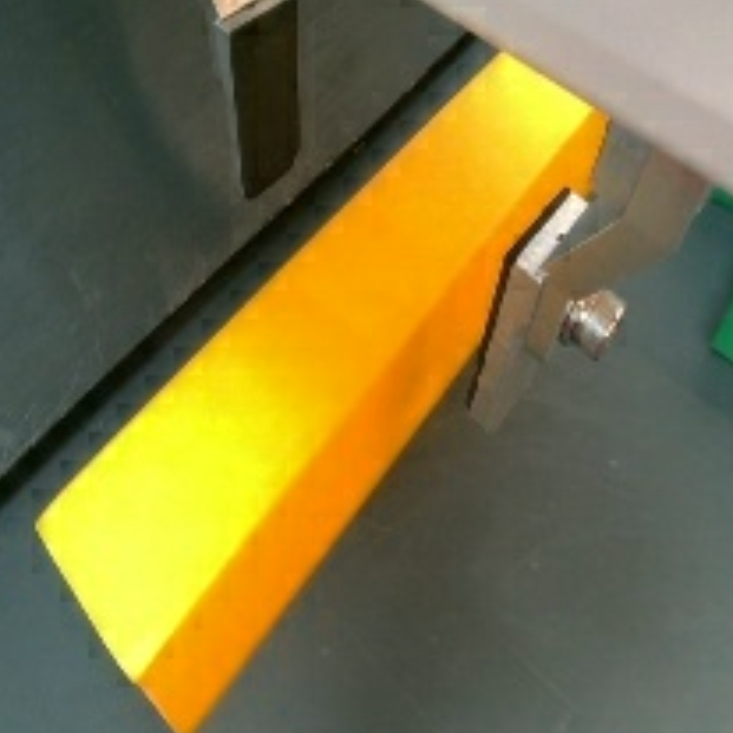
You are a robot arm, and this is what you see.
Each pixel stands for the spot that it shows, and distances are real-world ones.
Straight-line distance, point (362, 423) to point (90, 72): 12.0 centimetres.
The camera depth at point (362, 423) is 13.3 centimetres.
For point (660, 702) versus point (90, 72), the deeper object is point (90, 72).
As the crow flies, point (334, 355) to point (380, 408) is 1.6 centimetres.
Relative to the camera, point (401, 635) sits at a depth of 13.6 centimetres.
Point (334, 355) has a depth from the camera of 13.2 centimetres.
